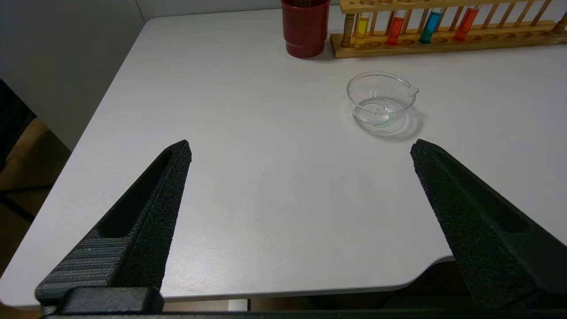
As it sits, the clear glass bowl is 1.0 inches tall.
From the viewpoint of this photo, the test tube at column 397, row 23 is 18.5 inches away.
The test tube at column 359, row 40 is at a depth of 19.2 inches.
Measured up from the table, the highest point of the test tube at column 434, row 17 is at 2.2 inches.
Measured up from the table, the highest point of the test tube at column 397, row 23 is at 1.9 inches.
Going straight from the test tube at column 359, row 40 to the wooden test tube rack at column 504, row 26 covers 10.4 inches.
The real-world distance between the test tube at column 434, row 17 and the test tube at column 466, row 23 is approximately 2.3 inches.
